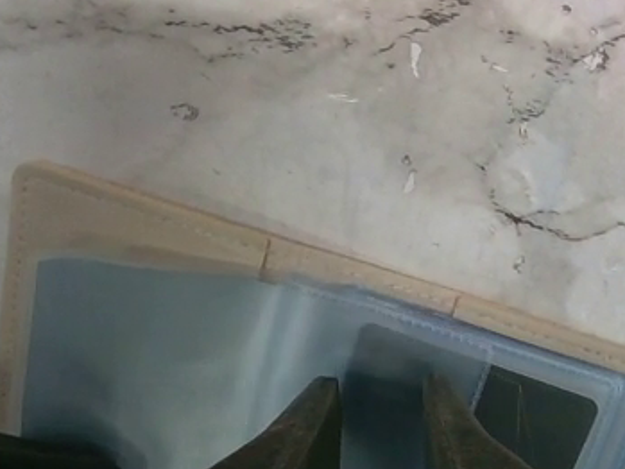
**What's the distance from my viewpoint to the black credit card at pixel (543, 417)? Reply in plain English.**
The camera is separated from the black credit card at pixel (543, 417) by 15.1 cm.

**Is the spot at pixel (432, 92) or the spot at pixel (133, 394) the nearer one? Reply in plain English.**
Of the spot at pixel (432, 92) and the spot at pixel (133, 394), nearest the camera position is the spot at pixel (432, 92).

**I'm wondering how far the black credit card at pixel (543, 417) is from the spot at pixel (445, 106). Reply in plain English.**
The distance from the spot at pixel (445, 106) to the black credit card at pixel (543, 417) is 7.2 cm.

**Looking at this photo, is the spot at pixel (2, 165) farther from the camera than the spot at pixel (445, 106)? Write 1 for yes and 0 for no.**
1

